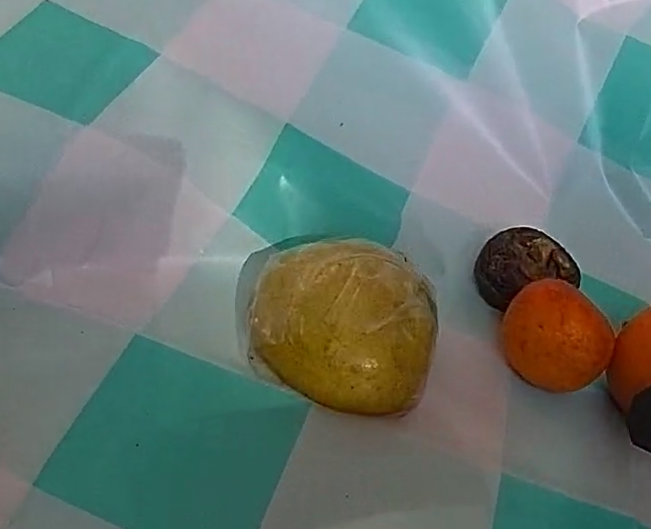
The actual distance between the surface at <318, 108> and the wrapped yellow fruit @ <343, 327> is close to 0.111m.
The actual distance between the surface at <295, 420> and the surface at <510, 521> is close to 0.065m.
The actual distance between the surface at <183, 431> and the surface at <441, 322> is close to 0.099m.
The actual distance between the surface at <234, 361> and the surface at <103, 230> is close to 0.060m.
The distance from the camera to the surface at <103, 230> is 0.185m.
